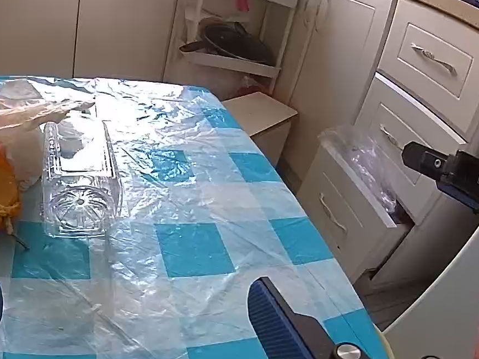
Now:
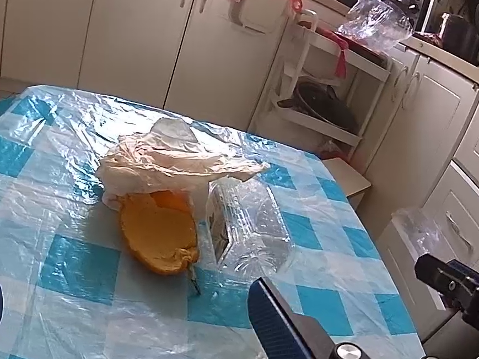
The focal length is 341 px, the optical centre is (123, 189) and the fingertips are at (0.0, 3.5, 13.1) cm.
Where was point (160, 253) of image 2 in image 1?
out of view
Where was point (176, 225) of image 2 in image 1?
out of view
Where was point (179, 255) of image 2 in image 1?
out of view
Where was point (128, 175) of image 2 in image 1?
out of view
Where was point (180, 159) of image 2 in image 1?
[0, 116]
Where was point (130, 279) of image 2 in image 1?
out of view
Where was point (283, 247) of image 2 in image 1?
[109, 181]
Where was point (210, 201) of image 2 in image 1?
[34, 151]
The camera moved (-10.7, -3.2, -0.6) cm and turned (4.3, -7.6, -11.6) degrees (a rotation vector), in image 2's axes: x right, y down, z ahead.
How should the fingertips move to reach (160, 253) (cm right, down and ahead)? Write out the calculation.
In image 1: out of view, so can't triangulate
Depth by eye ≈ 26.3 cm
Right of the camera = (x - centre x) × depth / focal length = (160 - 123) × 26.3 / 341 = 2.9 cm
Down from the camera = (y - centre y) × depth / focal length = (253 - 189) × 26.3 / 341 = 4.9 cm
Offset = (right, down, depth) - fingertips = (2.9, 4.9, 26.3) - (0.0, 3.5, 13.1) = (2.9, 1.4, 13.2) cm
Between the fingers? no
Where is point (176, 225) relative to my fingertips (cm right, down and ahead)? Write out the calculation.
In image 1: out of view, so can't triangulate
Depth by eye ≈ 27.1 cm
Right of the camera = (x - centre x) × depth / focal length = (176 - 123) × 27.1 / 341 = 4.2 cm
Down from the camera = (y - centre y) × depth / focal length = (225 - 189) × 27.1 / 341 = 2.9 cm
Offset = (right, down, depth) - fingertips = (4.2, 2.9, 27.1) - (0.0, 3.5, 13.1) = (4.2, -0.6, 14.0) cm
Between the fingers? no
